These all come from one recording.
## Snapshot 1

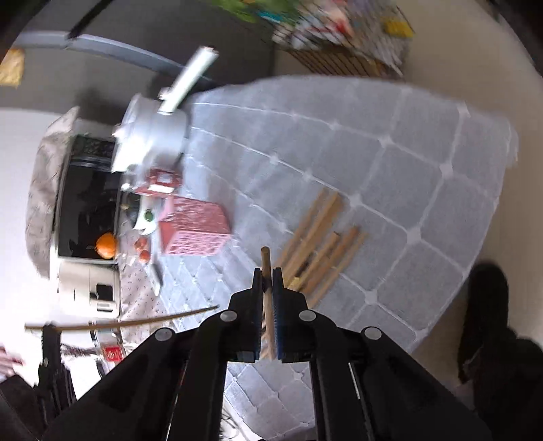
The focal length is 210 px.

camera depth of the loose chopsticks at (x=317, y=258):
22.4 cm
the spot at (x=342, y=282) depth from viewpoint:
20.2 cm
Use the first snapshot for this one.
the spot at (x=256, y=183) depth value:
31.1 cm
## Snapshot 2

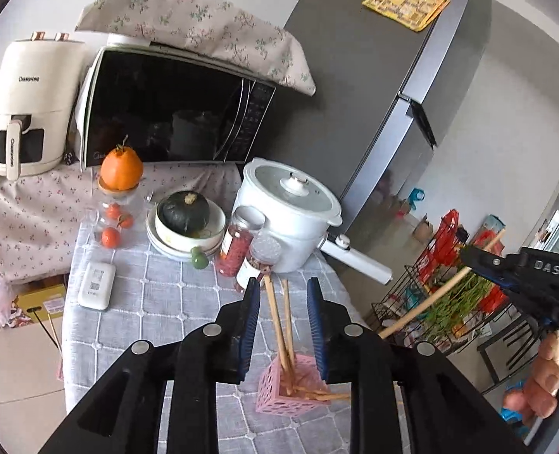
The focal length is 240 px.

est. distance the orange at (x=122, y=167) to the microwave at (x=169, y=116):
17.9 cm
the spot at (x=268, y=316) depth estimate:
44.0 cm
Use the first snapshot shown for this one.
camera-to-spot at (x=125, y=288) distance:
67.7 cm
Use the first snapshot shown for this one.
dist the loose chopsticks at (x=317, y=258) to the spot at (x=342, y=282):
3.9 cm
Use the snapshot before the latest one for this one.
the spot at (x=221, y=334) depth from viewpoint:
6.8 cm
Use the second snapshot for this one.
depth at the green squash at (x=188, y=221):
43.2 cm
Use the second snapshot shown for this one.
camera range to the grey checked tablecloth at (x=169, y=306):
36.4 cm
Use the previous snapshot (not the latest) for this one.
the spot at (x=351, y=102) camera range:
20.6 cm
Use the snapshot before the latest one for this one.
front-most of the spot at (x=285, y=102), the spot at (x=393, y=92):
the spot at (x=393, y=92)
